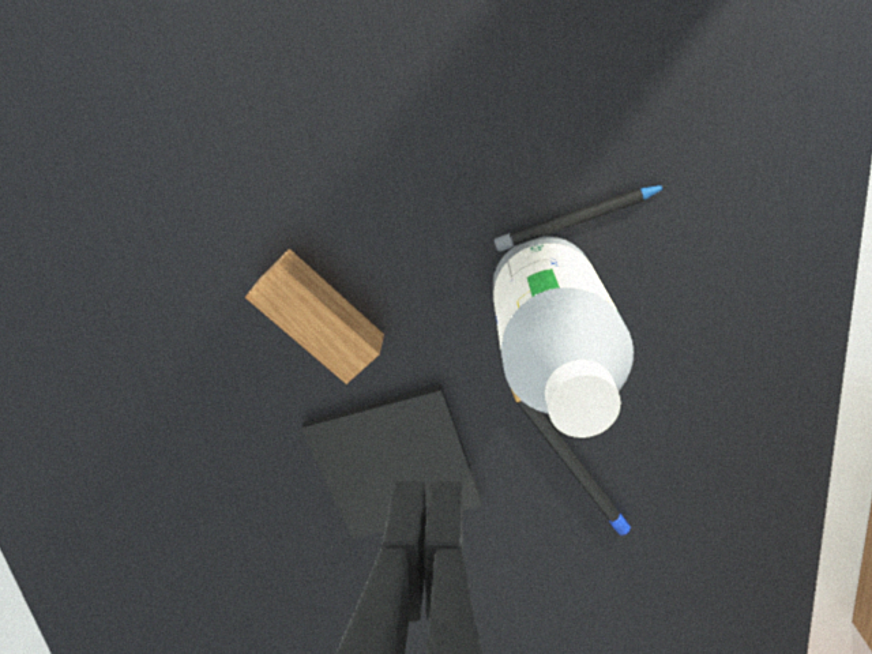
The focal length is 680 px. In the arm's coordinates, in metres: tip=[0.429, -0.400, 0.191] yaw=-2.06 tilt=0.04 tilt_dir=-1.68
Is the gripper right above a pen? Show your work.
Pen: pixel (575, 217)
Spot straight below the gripper: (445, 205)
Offset right in the picture ≈ 0.075 m
Offset up in the picture ≈ -0.004 m
Picture right, in the arm's axes = (cos(yaw), sin(yaw)) = (cos(-2.06), sin(-2.06)) = (-0.470, -0.883)
Picture up, in the arm's axes = (-sin(yaw), cos(yaw)) = (0.883, -0.470)
Move = offset right × picture right + offset up × picture up = 0.075 × (-0.470, -0.883) + (-0.004) × (0.883, -0.470) = (-0.039, -0.064) m
New position = tip + move = (0.429, -0.400) + (-0.039, -0.064) = (0.390, -0.464) m
Length of the move = √((-0.039)² + (-0.064)²) = 0.075 m
Lined up (within 0.02 m)? 0.075 ≥ 0.02, so no
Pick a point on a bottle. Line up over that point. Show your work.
Bottle: pixel (560, 335)
Spot straight below the gripper: (445, 205)
Offset right in the picture ≈ 0.052 m
Offset up in the picture ≈ -0.029 m
Picture right, in the arm's axes = (cos(yaw), sin(yaw)) = (cos(-2.06), sin(-2.06)) = (-0.470, -0.883)
Picture up, in the arm's axes = (-sin(yaw), cos(yaw)) = (0.883, -0.470)
Move = offset right × picture right + offset up × picture up = 0.052 × (-0.470, -0.883) + (-0.029) × (0.883, -0.470) = (-0.050, -0.032) m
New position = tip + move = (0.429, -0.400) + (-0.050, -0.032) = (0.379, -0.432) m
Length of the move = √((-0.050)² + (-0.032)²) = 0.059 m
Lined up already (within 0.02 m)? 0.059 ≥ 0.02, so no
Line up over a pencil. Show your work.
Pencil: pixel (574, 466)
Spot straight below the gripper: (445, 205)
Offset right in the picture ≈ 0.085 m
Offset up in the picture ≈ -0.175 m
Picture right, in the arm's axes = (cos(yaw), sin(yaw)) = (cos(-2.06), sin(-2.06)) = (-0.470, -0.883)
Picture up, in the arm's axes = (-sin(yaw), cos(yaw)) = (0.883, -0.470)
Move = offset right × picture right + offset up × picture up = 0.085 × (-0.470, -0.883) + (-0.175) × (0.883, -0.470) = (-0.194, 0.007) m
New position = tip + move = (0.429, -0.400) + (-0.194, 0.007) = (0.235, -0.393) m
Length of the move = √((-0.194)² + 0.007²) = 0.194 m
Lined up already (within 0.02 m)? 0.194 ≥ 0.02, so no
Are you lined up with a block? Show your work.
Block: pixel (316, 316)
Spot straight below the gripper: (445, 205)
Offset right in the picture ≈ -0.074 m
Offset up in the picture ≈ -0.057 m
Picture right, in the arm's axes = (cos(yaw), sin(yaw)) = (cos(-2.06), sin(-2.06)) = (-0.470, -0.883)
Picture up, in the arm's axes = (-sin(yaw), cos(yaw)) = (0.883, -0.470)
Move = offset right × picture right + offset up × picture up = -0.074 × (-0.470, -0.883) + (-0.057) × (0.883, -0.470) = (-0.016, 0.092) m
New position = tip + move = (0.429, -0.400) + (-0.016, 0.092) = (0.413, -0.308) m
Length of the move = √((-0.016)² + 0.092²) = 0.093 m
Lined up (within 0.02 m)? 0.093 ≥ 0.02, so no
